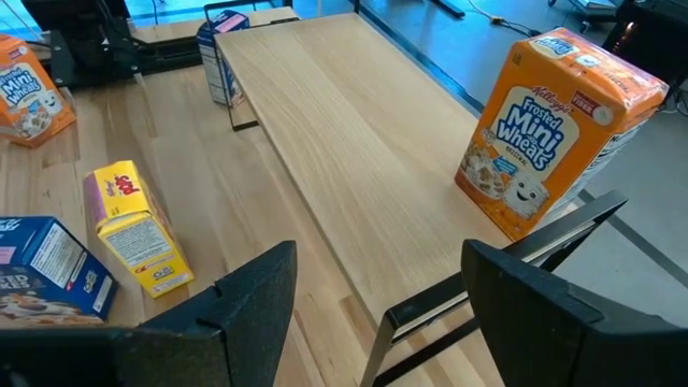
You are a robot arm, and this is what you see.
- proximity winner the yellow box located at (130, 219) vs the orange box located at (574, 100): the orange box
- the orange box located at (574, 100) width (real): 7.9 centimeters
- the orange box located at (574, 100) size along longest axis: 12.5 centimeters
